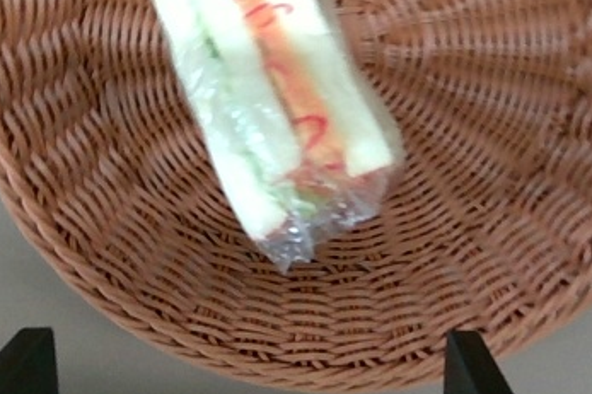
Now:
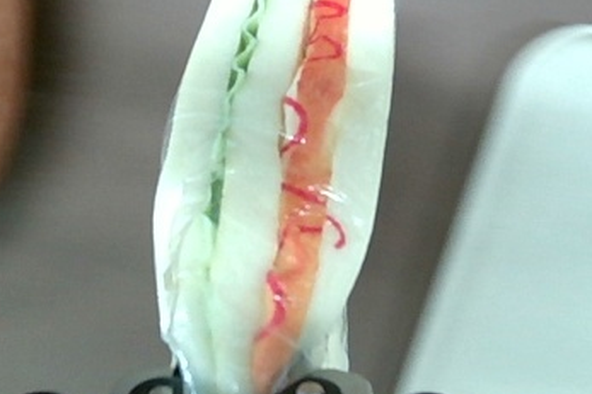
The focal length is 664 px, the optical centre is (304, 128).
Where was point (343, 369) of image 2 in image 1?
moved
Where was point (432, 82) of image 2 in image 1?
out of view
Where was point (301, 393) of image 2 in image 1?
on the gripper
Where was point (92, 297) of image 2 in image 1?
out of view
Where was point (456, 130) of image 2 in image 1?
out of view
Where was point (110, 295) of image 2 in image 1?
out of view
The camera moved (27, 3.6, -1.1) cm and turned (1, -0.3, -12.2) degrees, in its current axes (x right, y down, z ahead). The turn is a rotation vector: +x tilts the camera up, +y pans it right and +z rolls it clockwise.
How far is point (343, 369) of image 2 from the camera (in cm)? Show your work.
In image 1: it moved, so can't triangulate
Depth by eye ~ 13.3 cm
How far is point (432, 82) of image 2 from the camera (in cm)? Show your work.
In image 1: out of view, so can't triangulate
Depth by eye ~ 29.6 cm
